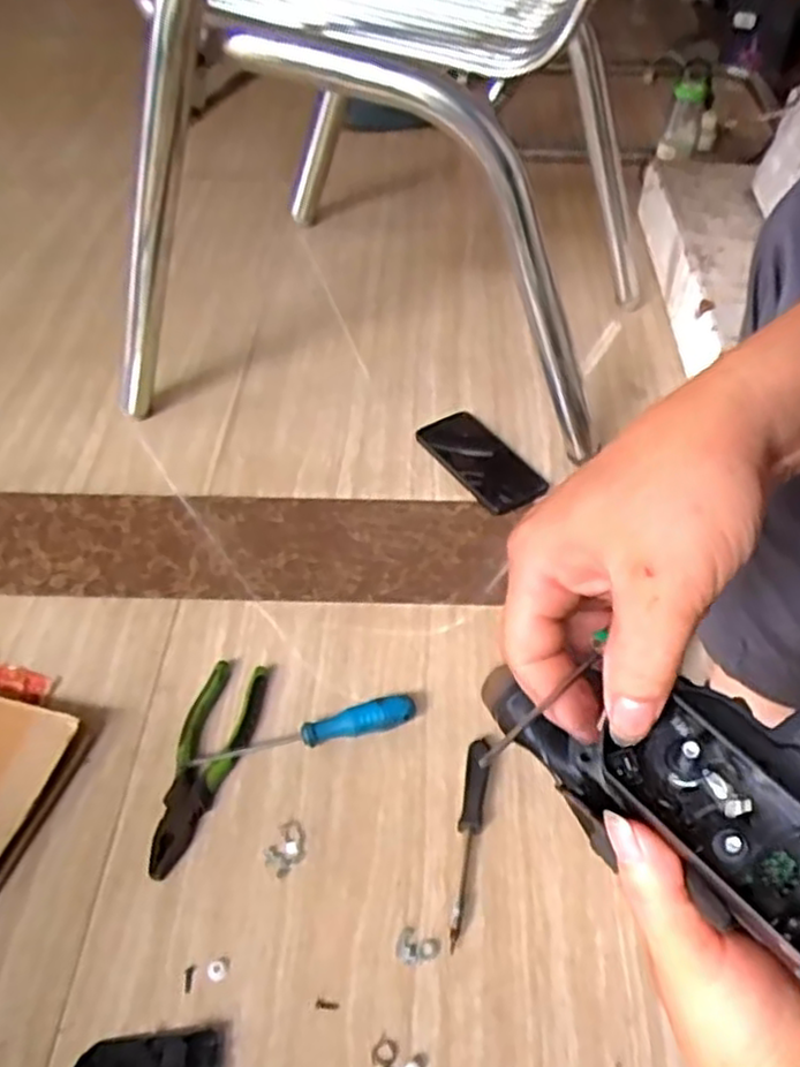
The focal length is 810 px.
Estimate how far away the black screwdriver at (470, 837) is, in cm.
63.8
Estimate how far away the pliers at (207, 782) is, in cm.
67.3
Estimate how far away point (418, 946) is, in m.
0.588
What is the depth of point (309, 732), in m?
0.677
